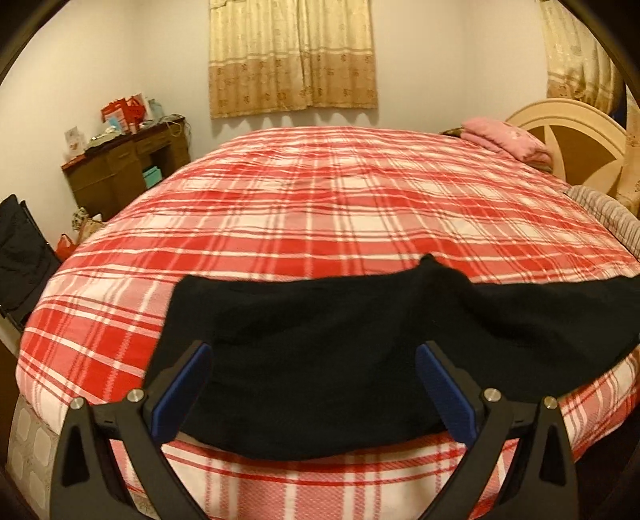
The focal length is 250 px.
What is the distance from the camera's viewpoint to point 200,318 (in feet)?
0.600

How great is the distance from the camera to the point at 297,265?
265mm

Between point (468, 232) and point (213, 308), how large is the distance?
0.354 m

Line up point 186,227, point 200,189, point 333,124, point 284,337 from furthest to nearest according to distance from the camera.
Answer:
1. point 333,124
2. point 200,189
3. point 186,227
4. point 284,337

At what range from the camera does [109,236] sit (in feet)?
1.034

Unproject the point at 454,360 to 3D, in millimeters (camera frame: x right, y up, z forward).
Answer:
(116, -71, 166)

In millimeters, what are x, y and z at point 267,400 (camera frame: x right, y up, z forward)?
(-31, -88, 152)

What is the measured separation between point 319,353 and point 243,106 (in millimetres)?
2349

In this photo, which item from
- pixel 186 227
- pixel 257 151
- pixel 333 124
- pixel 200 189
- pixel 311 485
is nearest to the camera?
pixel 311 485

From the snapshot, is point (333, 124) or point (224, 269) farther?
point (333, 124)

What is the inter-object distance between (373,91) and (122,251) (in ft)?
7.447

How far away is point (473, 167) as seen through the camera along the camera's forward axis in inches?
23.99

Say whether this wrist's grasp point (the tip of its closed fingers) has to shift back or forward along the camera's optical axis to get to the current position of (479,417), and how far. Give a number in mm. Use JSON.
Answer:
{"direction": "back", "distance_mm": 77}

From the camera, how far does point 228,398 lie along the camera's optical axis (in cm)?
14.9

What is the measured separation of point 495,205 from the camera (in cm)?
39.3

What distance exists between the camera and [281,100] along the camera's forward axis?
5.796 feet

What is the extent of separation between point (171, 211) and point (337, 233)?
29.0cm

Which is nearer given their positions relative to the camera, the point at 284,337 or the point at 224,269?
the point at 284,337

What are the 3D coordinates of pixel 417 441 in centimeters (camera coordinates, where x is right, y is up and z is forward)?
(7.6, -12.1, 13.5)

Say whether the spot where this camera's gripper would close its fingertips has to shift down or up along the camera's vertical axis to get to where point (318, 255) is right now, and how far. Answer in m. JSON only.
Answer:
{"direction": "up", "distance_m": 0.056}

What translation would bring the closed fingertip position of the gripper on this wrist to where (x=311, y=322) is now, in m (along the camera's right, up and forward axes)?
(0.000, -0.005, 0.065)

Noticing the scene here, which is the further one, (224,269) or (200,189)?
(200,189)

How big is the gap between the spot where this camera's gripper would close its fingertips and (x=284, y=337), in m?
0.061

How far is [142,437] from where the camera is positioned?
0.044m

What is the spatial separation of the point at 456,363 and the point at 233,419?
173 mm

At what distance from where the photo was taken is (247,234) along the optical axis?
31.6 cm

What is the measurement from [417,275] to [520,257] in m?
0.210
